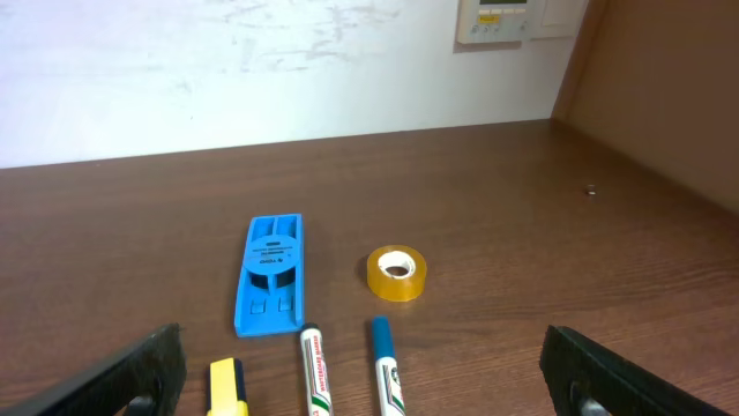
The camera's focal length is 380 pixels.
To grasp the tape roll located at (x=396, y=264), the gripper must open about 0.052 m.
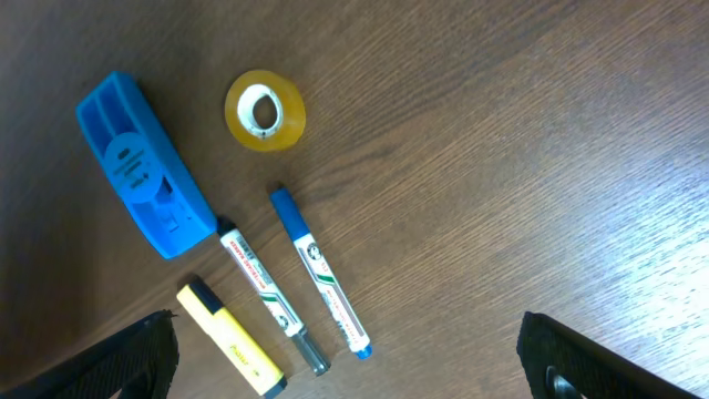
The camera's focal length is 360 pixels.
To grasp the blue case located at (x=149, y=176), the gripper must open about 0.054 m.
